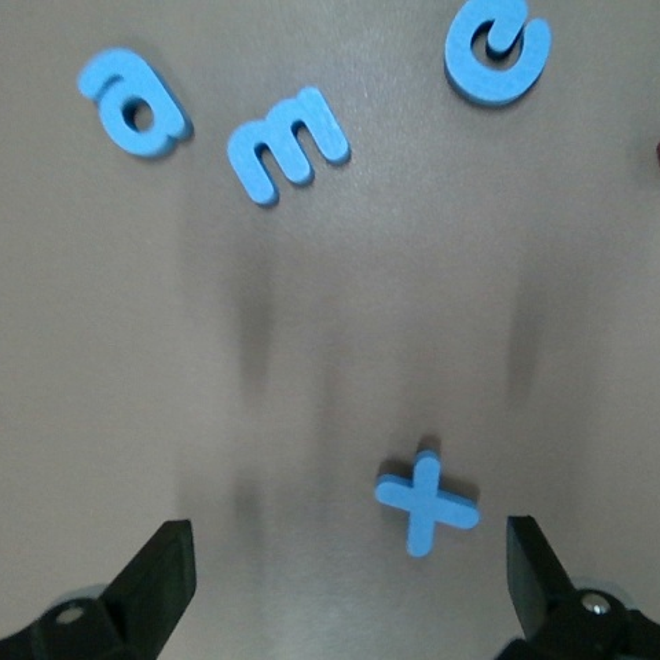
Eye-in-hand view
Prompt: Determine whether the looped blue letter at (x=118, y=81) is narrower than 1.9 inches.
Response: Yes.

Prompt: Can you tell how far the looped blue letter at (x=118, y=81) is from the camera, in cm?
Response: Approximately 16.8 centimetres.

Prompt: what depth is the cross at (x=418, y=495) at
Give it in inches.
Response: Approximately 7.3 inches.

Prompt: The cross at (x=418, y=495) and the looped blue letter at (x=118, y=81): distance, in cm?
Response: Approximately 16.8 centimetres.

